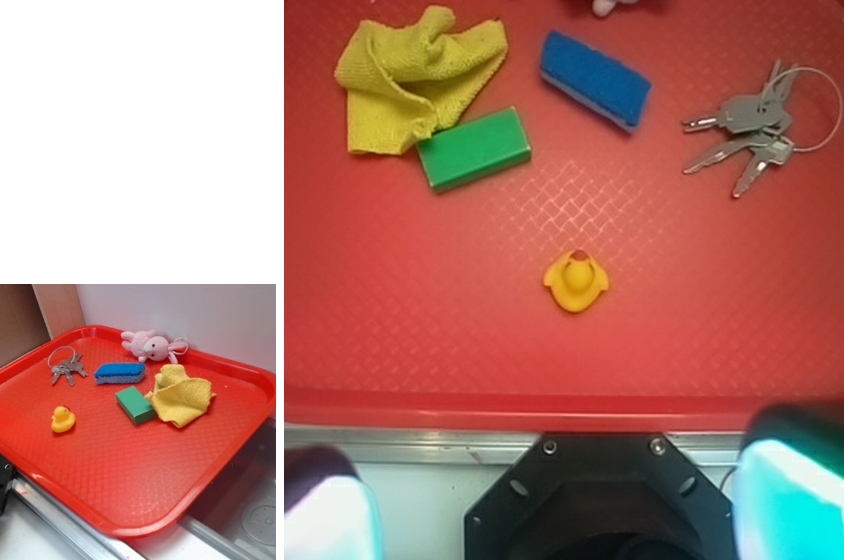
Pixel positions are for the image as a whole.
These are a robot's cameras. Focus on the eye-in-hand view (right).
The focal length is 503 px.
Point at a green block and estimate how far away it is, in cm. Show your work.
Location: (474, 147)
Edge pixels: (424, 168), (523, 133)
Apparent size = √((523 - 424)² + (168 - 133)²) = 105 px
True size ≈ 5.9 cm
Distance from the camera = focal length × true size / apparent size = 503 × 5.9 / 105 = 28.3 cm
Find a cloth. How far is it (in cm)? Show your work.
Location: (417, 77)
Edge pixels: (346, 92), (502, 63)
Apparent size = √((502 - 346)² + (92 - 63)²) = 159 px
True size ≈ 9.1 cm
Distance from the camera = focal length × true size / apparent size = 503 × 9.1 / 159 = 28.8 cm
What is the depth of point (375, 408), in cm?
26.7
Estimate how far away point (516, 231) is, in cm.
28.8
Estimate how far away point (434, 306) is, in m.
0.284
